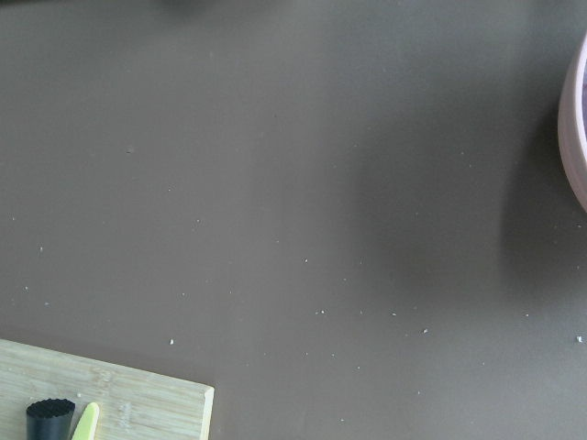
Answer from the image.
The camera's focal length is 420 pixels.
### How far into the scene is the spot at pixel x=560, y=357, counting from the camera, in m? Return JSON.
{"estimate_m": 0.284}

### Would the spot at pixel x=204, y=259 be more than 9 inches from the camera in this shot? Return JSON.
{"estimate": true}

